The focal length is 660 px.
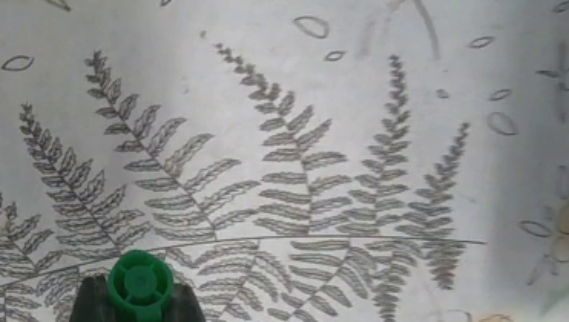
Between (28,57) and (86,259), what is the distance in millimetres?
52

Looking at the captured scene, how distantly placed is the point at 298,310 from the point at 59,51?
95 millimetres

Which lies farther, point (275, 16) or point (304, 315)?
point (304, 315)

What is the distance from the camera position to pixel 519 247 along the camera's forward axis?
0.200 m

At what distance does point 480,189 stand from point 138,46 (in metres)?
0.100

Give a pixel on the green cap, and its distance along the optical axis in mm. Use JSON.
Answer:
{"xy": [138, 279], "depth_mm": 120}

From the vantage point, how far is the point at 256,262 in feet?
0.573

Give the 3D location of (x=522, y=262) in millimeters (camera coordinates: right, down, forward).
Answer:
(67, 30, 203)

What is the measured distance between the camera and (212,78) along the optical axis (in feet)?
0.506

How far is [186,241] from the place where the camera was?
0.166 meters

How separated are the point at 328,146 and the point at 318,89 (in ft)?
0.049

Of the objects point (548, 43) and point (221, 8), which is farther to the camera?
point (548, 43)

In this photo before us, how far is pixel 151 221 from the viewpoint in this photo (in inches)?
6.33

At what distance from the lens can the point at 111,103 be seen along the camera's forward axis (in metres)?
0.148

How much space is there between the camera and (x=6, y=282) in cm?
15.4

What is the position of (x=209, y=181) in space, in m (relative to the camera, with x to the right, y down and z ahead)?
(-0.019, 0.005, 0.162)

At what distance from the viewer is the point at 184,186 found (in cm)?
16.1

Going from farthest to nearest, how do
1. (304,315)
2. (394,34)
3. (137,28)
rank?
(304,315) → (394,34) → (137,28)
